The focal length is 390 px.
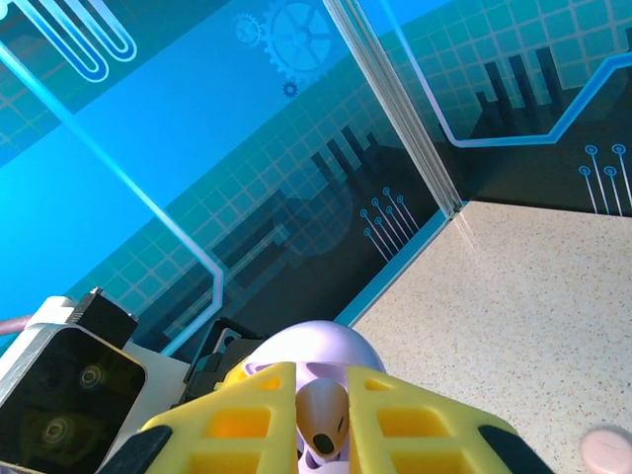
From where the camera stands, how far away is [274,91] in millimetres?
713

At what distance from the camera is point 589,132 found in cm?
56.4

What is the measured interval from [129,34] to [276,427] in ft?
2.299

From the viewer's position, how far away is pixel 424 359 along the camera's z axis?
62.5cm

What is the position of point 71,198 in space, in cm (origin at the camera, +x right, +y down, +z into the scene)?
(-38.5, -6.6, 59.9)

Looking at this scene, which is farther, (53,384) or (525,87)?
(525,87)

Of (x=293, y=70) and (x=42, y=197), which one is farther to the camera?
(x=293, y=70)

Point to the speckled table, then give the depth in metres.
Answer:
(533,297), 0.594 metres

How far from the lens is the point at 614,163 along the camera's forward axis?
1.857 feet

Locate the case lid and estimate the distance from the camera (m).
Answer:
[318,344], 0.104 m

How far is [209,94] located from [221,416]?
680 millimetres

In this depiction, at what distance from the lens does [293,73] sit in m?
0.723

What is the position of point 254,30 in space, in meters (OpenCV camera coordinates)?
(-0.111, -0.372, 0.677)

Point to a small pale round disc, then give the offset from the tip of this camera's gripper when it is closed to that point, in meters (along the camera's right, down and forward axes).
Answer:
(604,449), offset (0.291, 0.178, 0.297)

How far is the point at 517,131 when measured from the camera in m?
0.657

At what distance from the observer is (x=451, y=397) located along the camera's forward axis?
0.549 metres

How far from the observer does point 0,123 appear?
546mm

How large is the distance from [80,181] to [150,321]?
26.2 centimetres

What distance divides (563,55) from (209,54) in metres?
0.537

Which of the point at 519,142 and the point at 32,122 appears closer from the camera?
the point at 32,122
